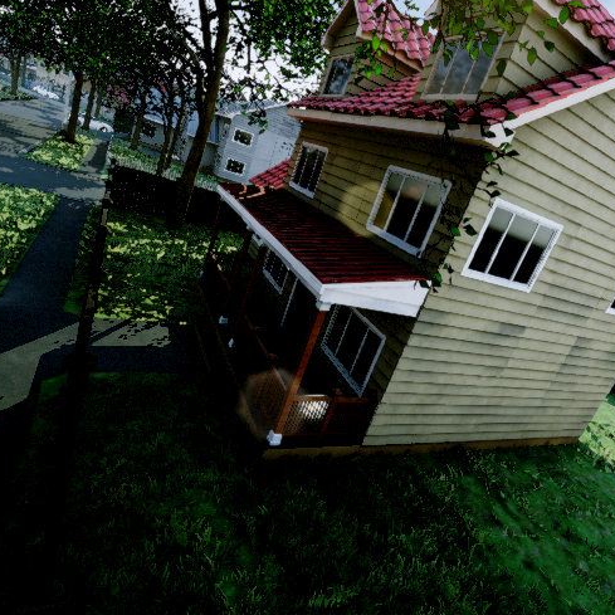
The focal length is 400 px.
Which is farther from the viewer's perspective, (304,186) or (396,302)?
(304,186)

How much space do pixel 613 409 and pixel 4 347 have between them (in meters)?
19.8

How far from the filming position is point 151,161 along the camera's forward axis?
37.8 metres

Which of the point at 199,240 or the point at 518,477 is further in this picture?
the point at 199,240

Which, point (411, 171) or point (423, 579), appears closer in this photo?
point (423, 579)

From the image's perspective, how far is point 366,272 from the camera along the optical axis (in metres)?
6.56

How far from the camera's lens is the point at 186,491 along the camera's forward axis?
5982 mm

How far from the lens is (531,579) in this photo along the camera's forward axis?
6542 mm

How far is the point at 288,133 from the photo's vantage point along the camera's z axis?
42.2 metres

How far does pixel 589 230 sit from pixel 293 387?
21.5 feet

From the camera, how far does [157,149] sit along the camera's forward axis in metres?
49.1

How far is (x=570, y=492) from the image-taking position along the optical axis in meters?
9.03

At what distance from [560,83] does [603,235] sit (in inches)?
142

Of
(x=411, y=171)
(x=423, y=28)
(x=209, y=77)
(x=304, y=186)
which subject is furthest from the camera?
(x=209, y=77)

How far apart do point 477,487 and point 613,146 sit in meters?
7.06

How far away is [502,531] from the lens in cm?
735

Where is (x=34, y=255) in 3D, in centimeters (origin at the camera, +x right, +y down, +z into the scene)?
(-788, -152, 1204)

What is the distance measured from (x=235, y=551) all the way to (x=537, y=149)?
7.50m

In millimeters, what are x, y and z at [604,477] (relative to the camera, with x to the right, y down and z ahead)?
(7834, 4460, 10382)

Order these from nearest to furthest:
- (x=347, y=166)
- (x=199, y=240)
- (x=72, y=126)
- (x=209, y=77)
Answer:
(x=347, y=166), (x=209, y=77), (x=199, y=240), (x=72, y=126)

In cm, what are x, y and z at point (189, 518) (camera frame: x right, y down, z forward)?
(-157, 282, 559)

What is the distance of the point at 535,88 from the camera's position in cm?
620

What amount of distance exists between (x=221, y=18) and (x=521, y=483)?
19178 millimetres
